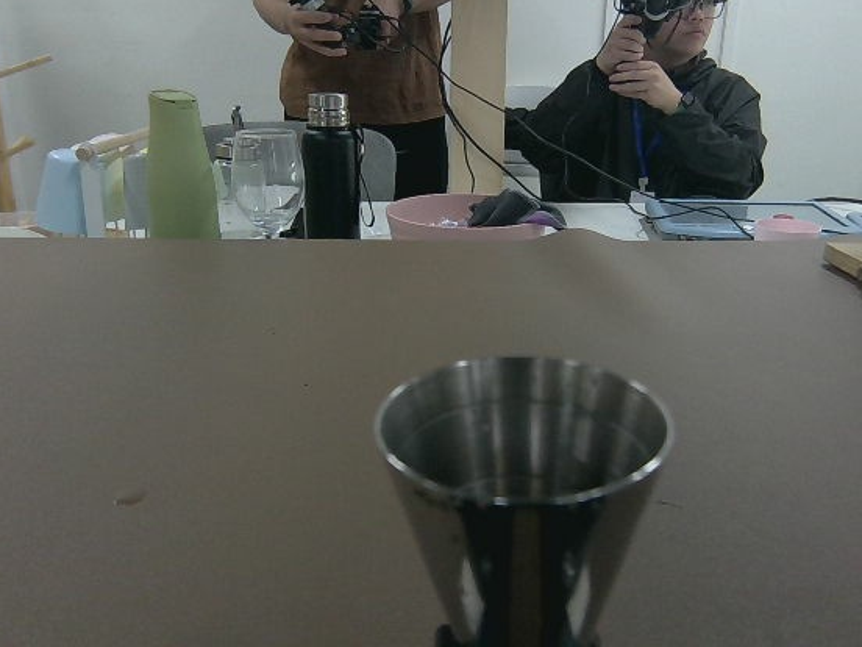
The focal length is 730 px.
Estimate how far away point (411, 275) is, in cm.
59.7
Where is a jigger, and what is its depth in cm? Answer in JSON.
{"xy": [527, 460], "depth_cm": 17.6}
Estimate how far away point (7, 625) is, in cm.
23.3
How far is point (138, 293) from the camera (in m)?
0.542
